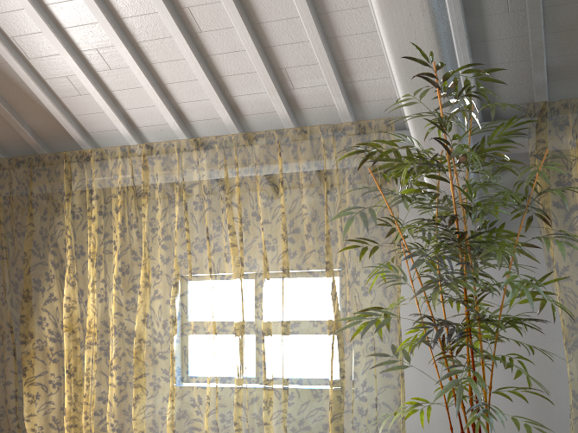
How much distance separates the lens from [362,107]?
5322mm

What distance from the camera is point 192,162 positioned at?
566 inches

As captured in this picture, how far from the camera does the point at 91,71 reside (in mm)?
5387

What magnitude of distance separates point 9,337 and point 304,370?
21.6ft

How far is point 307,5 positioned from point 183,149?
32.9 feet

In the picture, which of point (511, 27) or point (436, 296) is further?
point (511, 27)

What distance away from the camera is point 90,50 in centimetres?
521

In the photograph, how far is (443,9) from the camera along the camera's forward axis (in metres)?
3.98

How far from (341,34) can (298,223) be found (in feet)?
28.7

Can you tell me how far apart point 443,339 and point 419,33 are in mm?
1538

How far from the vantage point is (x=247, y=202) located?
14125 millimetres

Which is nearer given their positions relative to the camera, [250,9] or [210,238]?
[250,9]

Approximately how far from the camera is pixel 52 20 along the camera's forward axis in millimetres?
5011

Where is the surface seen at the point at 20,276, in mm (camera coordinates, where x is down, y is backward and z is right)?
(1268, -16229, -5706)

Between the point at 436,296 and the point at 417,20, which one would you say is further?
the point at 417,20

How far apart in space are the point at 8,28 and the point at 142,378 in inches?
700

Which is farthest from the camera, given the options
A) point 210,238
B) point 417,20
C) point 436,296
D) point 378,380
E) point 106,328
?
point 106,328

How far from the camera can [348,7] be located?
4.59 meters

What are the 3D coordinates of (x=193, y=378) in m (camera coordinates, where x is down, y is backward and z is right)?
(2.76, -12.93, -1.62)

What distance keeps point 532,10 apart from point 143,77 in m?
2.54

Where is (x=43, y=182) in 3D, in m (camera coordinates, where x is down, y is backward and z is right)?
(-0.69, -15.79, -5.05)

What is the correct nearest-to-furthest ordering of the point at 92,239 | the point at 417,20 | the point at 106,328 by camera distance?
the point at 417,20 < the point at 106,328 < the point at 92,239

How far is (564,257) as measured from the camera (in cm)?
335
